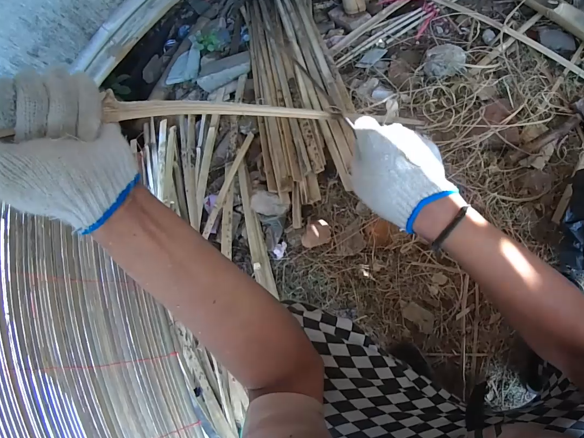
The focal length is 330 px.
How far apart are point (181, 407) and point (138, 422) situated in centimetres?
13.4

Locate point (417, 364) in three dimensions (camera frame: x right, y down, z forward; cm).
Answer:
(25.6, 30.7, 61.7)

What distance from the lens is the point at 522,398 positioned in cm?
49.4

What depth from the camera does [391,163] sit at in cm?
30.5

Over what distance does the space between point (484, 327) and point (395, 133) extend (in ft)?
1.596

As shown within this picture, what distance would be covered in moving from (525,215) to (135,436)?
0.953 m

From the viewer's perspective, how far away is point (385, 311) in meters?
0.671

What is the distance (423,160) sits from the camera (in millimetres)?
302

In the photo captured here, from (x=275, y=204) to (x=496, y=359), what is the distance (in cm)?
60.7

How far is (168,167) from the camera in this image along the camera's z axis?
2.942ft

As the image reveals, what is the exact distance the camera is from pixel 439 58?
67.8 centimetres

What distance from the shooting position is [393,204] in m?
0.300

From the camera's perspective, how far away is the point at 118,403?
1.837ft

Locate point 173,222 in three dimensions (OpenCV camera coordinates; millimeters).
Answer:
(-88, 1, 234)

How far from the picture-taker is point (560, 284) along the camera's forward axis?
0.759ft

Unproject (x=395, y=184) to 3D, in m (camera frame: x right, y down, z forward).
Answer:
(0.094, -0.032, 0.296)
